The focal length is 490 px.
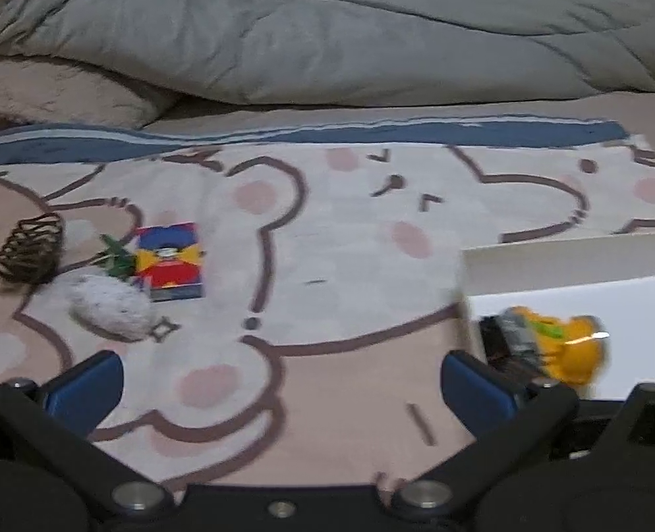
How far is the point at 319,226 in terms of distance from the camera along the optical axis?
18.69 inches

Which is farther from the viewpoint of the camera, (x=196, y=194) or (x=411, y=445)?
(x=196, y=194)

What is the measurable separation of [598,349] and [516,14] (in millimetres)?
576

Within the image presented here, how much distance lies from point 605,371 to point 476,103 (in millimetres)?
471

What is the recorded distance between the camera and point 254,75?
0.66 metres

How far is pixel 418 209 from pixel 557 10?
466mm

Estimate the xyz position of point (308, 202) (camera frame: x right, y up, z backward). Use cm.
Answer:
(-1.9, 6.4, -49.6)

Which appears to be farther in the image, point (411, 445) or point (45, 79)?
point (45, 79)

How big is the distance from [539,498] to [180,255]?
16.72 inches

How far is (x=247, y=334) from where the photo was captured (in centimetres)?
39.0

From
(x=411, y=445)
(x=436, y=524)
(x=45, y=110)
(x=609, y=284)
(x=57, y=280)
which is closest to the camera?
(x=436, y=524)

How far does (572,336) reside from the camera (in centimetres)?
30.4

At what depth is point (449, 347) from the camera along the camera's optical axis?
368 millimetres

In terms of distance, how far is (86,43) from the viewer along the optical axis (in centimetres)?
58.2

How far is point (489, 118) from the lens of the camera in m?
0.62

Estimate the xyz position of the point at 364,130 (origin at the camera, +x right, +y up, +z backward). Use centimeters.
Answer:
(4.7, 16.7, -59.1)

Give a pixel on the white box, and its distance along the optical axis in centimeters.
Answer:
(586, 253), 38.2 centimeters

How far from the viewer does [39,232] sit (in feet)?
1.47
